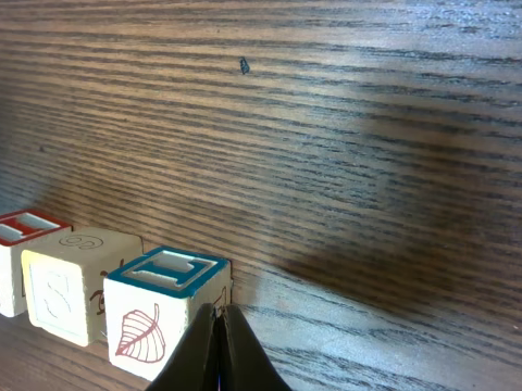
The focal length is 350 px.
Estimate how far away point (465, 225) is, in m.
0.086
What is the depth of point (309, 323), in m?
0.110
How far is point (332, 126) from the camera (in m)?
0.096
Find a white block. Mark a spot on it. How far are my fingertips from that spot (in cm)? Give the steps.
Where the fingertips would meet: pixel (217, 323), depth ~ 9.5 cm
White block: pixel (173, 280), depth ~ 10.4 cm
Forward = object depth - fingertip depth = 10.4 - 9.5 = 0.9 cm
Right of the fingertips ~ -1.3 cm
Down from the fingertips ~ -0.9 cm
Distance = sqrt(forward**2 + right**2 + down**2) = sqrt(0.9**2 + (-1.3)**2 + (-0.9)**2) = 1.8 cm
